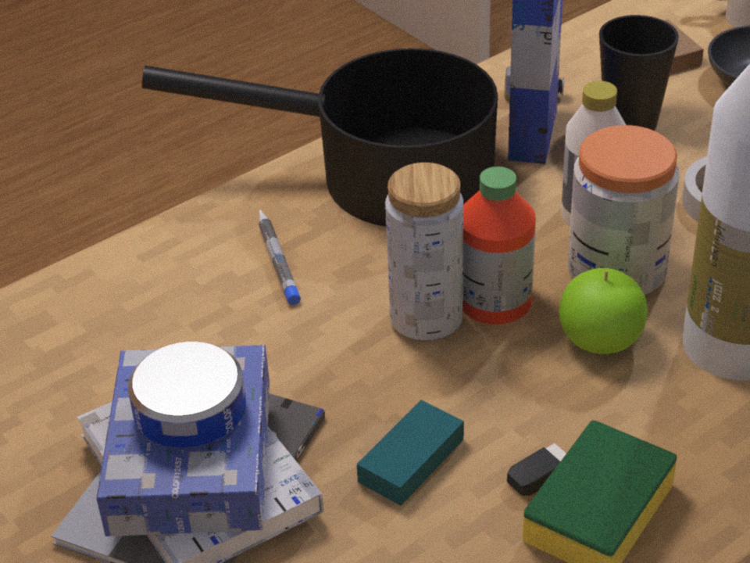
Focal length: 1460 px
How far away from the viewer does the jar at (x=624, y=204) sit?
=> The camera is 1.216 m from the jar at (x=624, y=204).
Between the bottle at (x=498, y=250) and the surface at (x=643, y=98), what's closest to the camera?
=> Looks like the bottle at (x=498, y=250).
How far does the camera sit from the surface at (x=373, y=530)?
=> 1.100 m, roughly.
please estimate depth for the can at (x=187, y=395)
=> Looks like 1.063 m.
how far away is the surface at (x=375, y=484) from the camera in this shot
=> The depth is 1.123 m.
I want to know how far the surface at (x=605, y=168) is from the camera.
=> 1.218 m or so.
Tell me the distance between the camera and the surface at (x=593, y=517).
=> About 1.059 m.
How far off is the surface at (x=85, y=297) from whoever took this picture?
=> Looks like 1.318 m.
